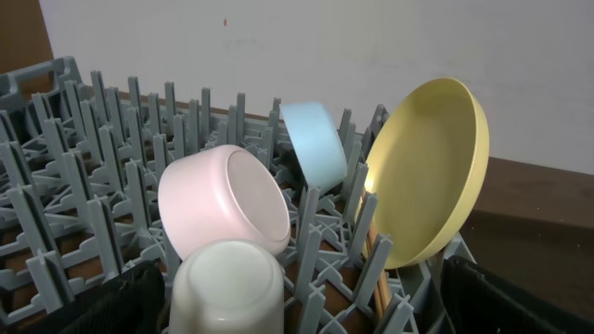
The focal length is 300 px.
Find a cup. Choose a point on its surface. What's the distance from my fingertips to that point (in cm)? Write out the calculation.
Where the fingertips would meet: at (296, 274), depth: about 9.5 cm
Cup: at (227, 288), depth: about 15.4 cm
Ahead = object depth - fingertip depth = 15.4 - 9.5 = 5.9 cm
Right of the fingertips: about -3.6 cm
Down from the fingertips: about 2.8 cm
Straight-line distance = sqrt(ahead^2 + right^2 + down^2) = sqrt(5.9^2 + (-3.6)^2 + 2.8^2) = 7.5 cm
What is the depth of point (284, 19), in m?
0.54
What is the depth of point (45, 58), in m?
0.62
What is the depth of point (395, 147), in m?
0.35
